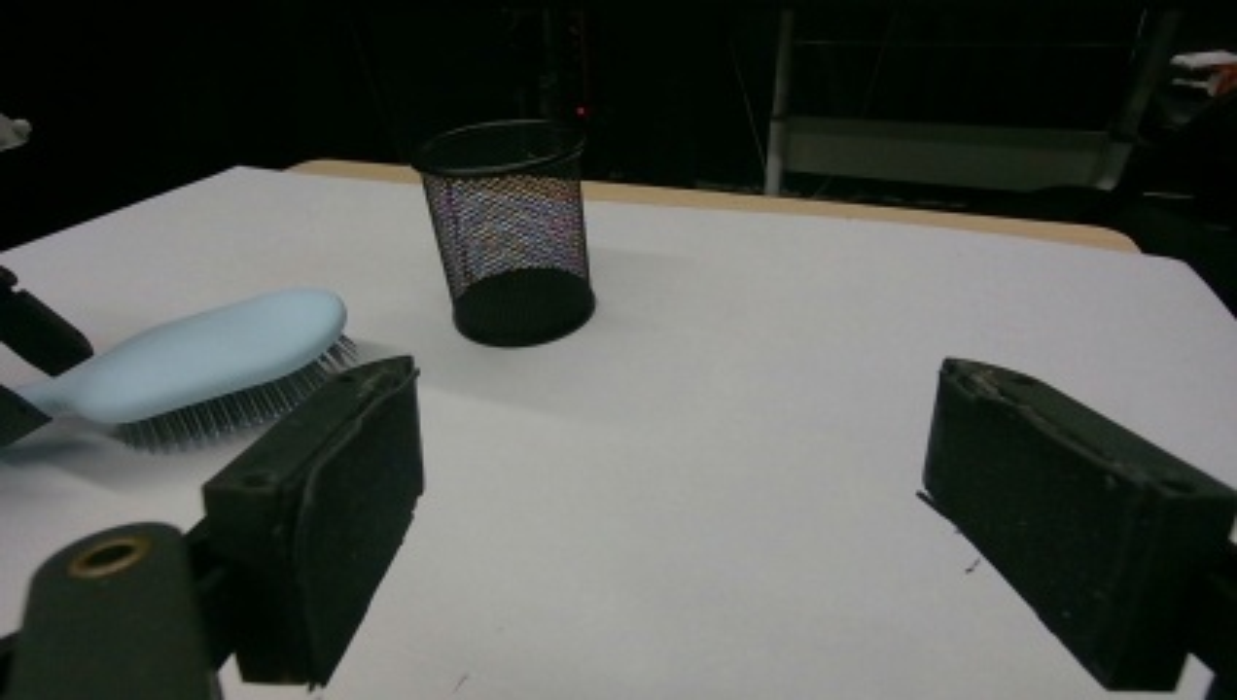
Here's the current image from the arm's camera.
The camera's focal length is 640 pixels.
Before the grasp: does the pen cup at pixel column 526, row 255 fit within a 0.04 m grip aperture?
nope
